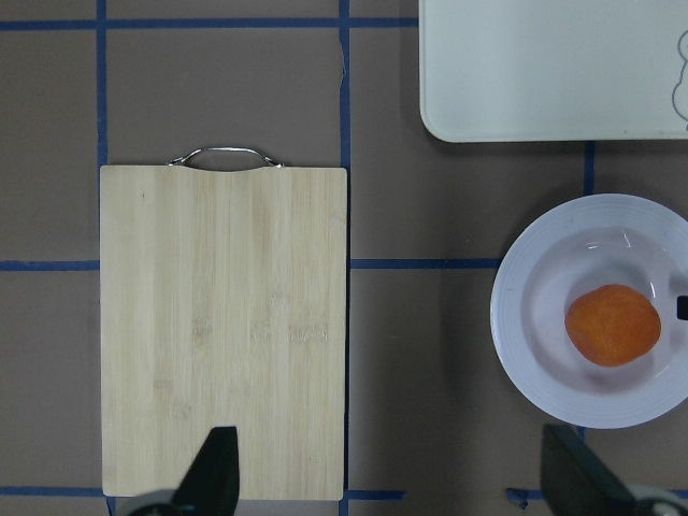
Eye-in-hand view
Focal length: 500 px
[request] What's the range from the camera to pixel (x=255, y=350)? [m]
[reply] That's 0.498 m.
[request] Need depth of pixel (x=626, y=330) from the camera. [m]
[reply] Pixel (x=626, y=330) sits about 0.436 m away.
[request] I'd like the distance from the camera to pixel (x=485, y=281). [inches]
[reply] 19.6 in or so.
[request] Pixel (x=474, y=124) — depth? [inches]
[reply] Around 19.0 in.
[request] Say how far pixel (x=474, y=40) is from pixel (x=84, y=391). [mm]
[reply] 524 mm or so.
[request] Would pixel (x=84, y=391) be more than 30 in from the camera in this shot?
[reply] no
